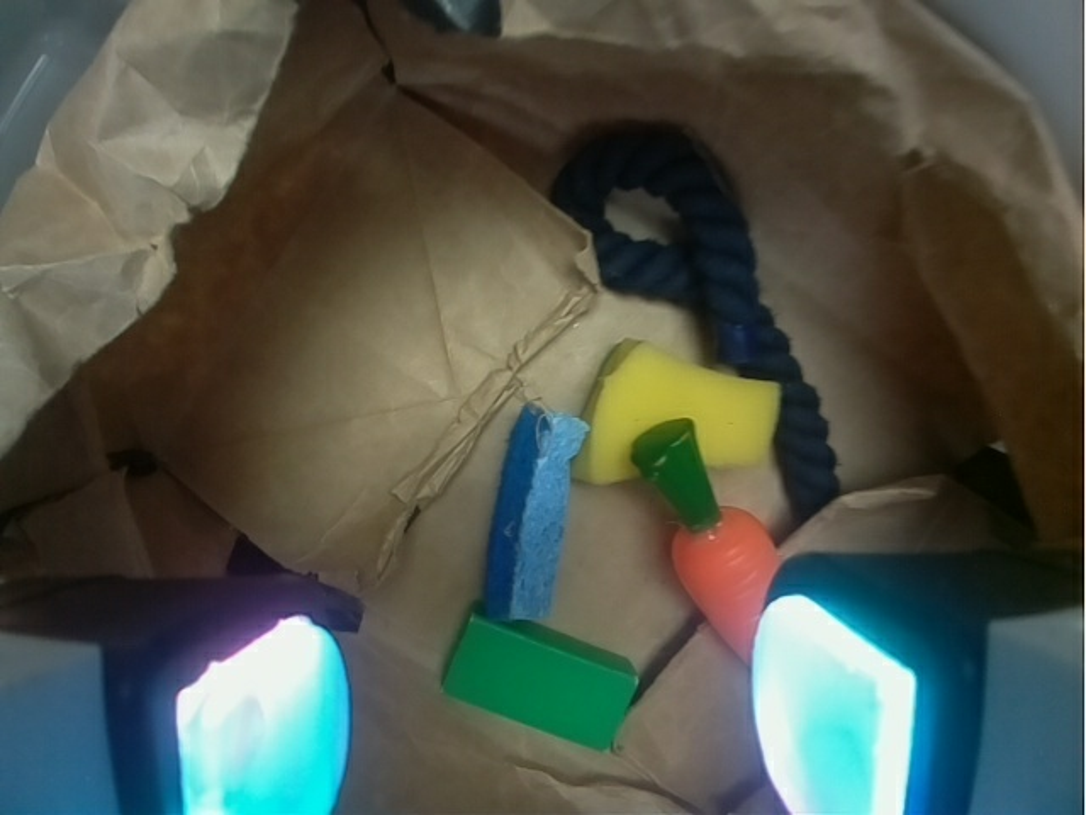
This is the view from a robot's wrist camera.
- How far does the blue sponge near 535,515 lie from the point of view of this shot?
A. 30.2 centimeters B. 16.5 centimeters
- B
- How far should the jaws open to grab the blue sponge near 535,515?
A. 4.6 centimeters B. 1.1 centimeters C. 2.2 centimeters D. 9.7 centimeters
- C
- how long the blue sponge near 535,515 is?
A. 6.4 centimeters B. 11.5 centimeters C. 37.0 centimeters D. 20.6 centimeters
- A
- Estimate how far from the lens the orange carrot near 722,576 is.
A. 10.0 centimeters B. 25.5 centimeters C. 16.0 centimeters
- C
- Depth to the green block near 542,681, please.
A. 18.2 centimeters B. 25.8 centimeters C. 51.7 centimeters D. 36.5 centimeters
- A
